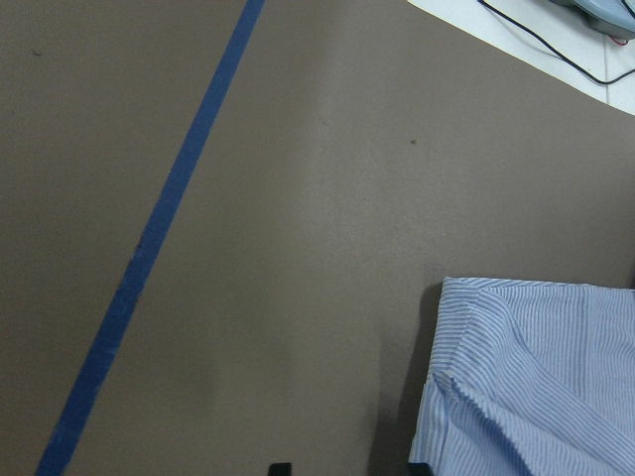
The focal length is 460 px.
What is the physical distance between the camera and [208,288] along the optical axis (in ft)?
0.717

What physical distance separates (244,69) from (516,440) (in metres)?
0.249

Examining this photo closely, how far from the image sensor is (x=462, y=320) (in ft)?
0.799

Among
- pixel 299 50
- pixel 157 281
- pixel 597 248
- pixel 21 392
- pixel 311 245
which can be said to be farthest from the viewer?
pixel 597 248

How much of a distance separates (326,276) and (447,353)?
7.4 cm

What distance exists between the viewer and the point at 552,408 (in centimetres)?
25.5

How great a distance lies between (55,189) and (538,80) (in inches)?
13.35

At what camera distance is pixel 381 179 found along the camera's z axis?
27.4 cm

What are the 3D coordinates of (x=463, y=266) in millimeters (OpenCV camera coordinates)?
(86, 15, 274)

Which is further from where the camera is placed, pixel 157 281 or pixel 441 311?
pixel 441 311

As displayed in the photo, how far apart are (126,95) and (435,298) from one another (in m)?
0.198

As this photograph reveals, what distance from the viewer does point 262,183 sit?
0.809ft

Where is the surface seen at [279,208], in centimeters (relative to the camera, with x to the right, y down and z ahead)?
(-2.1, -1.7, 24.5)

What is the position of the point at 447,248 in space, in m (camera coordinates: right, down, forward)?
(0.077, 0.005, 0.274)

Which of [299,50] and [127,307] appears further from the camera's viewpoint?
[299,50]

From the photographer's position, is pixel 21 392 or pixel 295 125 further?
pixel 295 125

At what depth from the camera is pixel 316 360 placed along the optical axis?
8.82 inches

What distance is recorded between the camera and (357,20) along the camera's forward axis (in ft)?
1.025

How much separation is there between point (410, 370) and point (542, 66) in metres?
0.463

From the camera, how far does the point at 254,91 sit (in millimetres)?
265

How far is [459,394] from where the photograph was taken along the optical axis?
0.749 feet

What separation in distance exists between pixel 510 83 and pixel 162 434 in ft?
1.066

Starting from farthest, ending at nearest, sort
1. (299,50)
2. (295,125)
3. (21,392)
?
(299,50)
(295,125)
(21,392)
